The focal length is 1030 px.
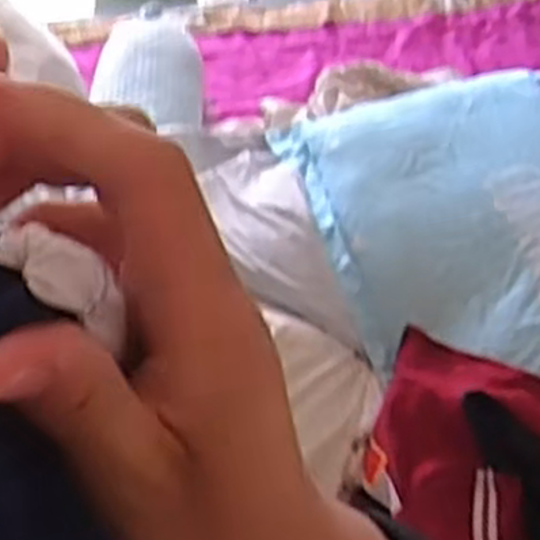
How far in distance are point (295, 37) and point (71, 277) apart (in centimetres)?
204.7

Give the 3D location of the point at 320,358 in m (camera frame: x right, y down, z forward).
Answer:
(0.071, 0.123, 1.444)

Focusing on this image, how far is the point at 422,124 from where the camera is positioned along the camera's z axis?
161.6cm

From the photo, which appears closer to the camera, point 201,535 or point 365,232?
point 201,535

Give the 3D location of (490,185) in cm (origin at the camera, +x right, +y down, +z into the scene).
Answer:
(32.8, -12.6, 151.0)

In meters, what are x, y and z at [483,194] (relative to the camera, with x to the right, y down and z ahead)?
(0.317, -0.111, 1.508)

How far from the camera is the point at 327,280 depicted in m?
1.51

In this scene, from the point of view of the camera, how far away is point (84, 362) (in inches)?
8.74

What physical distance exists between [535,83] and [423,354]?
571mm

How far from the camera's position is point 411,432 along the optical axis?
4.551 feet

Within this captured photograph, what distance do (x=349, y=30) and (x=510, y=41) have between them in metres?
0.37

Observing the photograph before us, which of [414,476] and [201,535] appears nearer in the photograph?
[201,535]

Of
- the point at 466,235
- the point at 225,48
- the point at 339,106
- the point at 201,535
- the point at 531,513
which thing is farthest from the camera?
the point at 225,48

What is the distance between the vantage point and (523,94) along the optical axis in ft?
5.36

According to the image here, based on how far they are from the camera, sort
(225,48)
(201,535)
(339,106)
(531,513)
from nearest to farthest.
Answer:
(201,535), (531,513), (339,106), (225,48)

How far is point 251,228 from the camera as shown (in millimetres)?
1544

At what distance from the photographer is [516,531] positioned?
52.23 inches

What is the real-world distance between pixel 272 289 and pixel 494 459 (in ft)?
1.33

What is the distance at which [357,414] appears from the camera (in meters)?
1.43

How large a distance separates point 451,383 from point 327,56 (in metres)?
1.02

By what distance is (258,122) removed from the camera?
72.18 inches

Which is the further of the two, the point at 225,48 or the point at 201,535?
the point at 225,48

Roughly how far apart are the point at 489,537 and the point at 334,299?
15.57 inches
